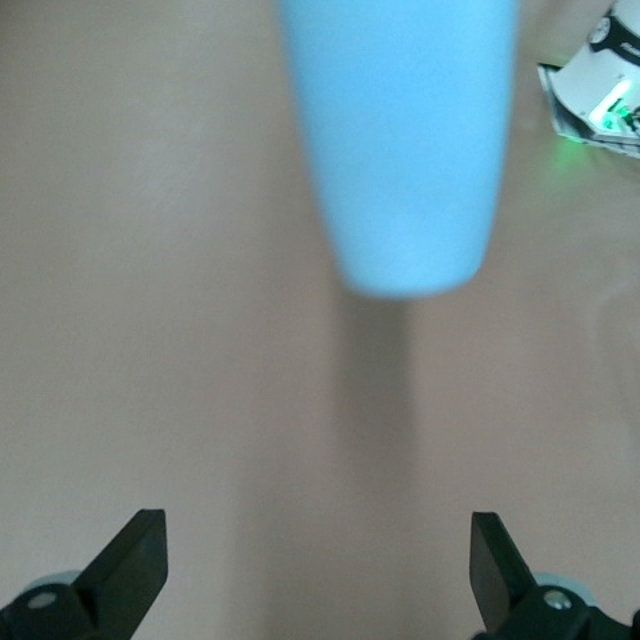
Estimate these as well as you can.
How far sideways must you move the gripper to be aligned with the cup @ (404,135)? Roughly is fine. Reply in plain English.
Maybe 31 millimetres right.

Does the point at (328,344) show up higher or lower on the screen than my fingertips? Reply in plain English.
The point at (328,344) is higher in the camera image.

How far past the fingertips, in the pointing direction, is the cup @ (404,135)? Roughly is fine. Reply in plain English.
Approx. 58 millimetres.

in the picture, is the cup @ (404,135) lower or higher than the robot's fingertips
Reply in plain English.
The cup @ (404,135) is higher in the picture.

